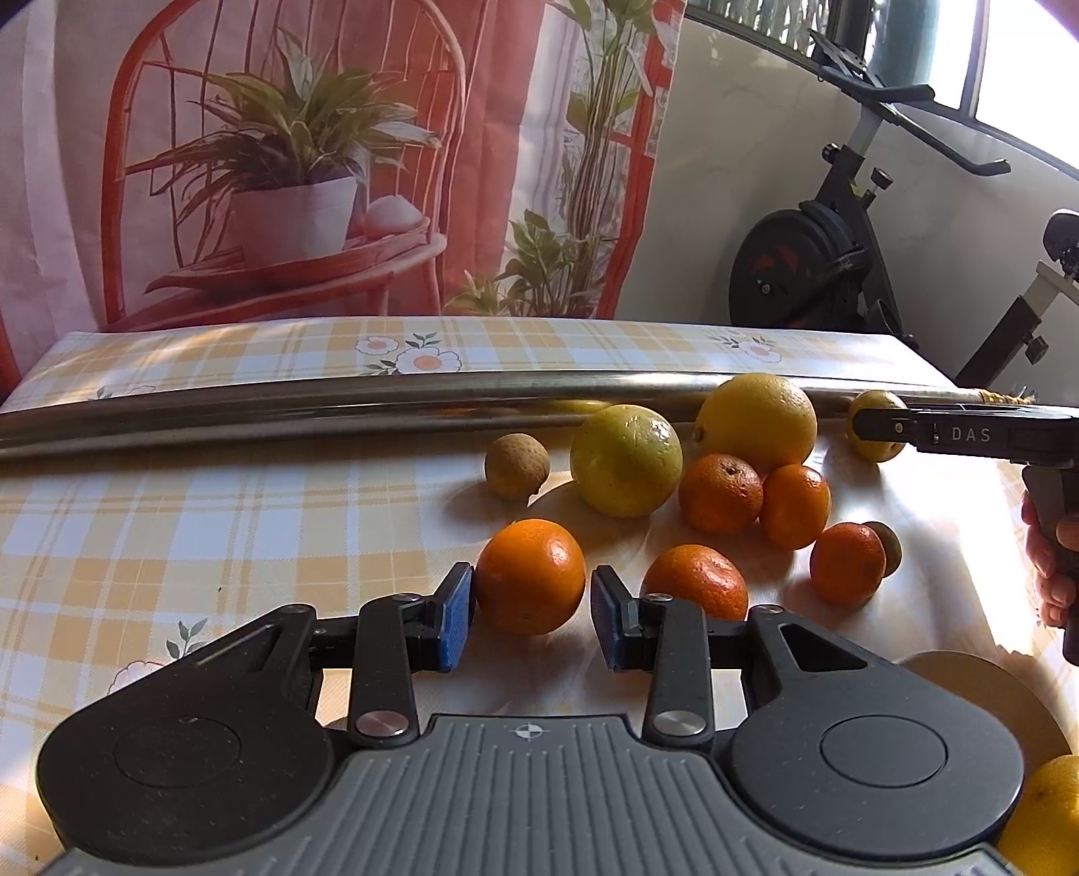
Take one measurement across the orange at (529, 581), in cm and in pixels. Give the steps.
True span ≈ 3.8 cm
Endpoints: (520, 636), (541, 519)
Span in the image = √((541 − 520)² + (636 − 519)²) = 119 px
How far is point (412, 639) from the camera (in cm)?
9.5
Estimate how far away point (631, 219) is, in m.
0.88
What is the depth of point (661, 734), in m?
0.06
